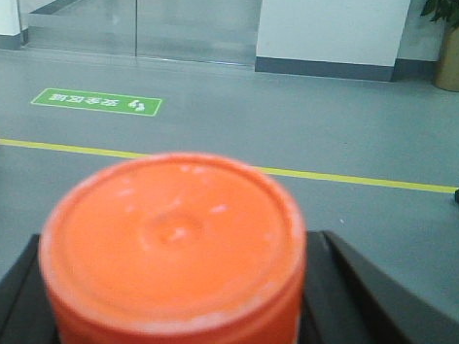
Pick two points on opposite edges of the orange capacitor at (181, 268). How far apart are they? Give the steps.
Real size ≈ 4.3 cm
Edge pixels: (40, 268), (304, 268)
Size in the image = 304 − 40 = 264 px
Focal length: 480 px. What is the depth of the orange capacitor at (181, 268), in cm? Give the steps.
Depth = focal length × real size / size in the image = 480 × 4.3 / 264 = 7.8 cm
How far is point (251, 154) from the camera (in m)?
2.33
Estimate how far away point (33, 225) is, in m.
1.78
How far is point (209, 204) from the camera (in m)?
0.09
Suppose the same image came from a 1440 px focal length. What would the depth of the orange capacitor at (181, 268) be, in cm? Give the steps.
Depth = focal length × real size / size in the image = 1440 × 4.3 / 264 = 23.5 cm
